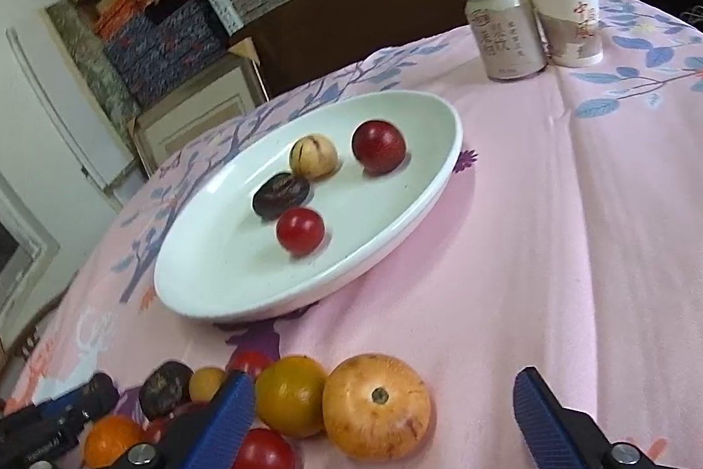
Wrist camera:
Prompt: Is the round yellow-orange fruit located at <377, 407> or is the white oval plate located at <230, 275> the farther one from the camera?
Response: white oval plate

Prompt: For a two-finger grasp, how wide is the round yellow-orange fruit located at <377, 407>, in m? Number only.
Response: 0.042

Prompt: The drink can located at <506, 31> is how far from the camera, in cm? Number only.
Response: 29.6

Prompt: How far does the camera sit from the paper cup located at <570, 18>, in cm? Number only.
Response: 26.7

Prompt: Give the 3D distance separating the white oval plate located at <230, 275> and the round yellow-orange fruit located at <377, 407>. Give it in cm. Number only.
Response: 18.2

